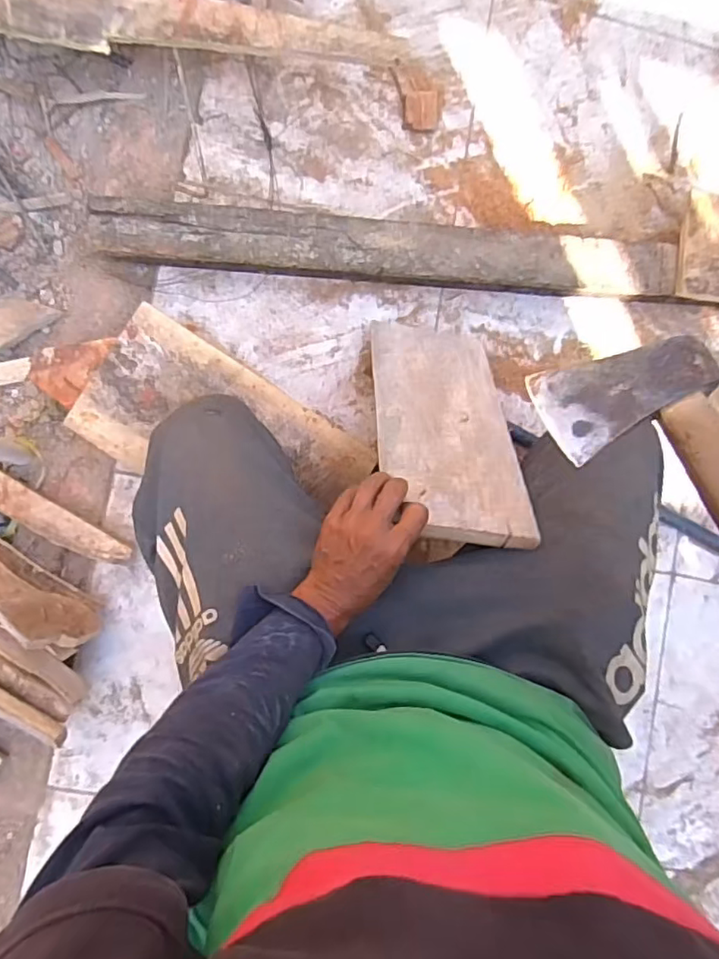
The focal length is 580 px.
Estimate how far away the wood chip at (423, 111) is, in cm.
83.0
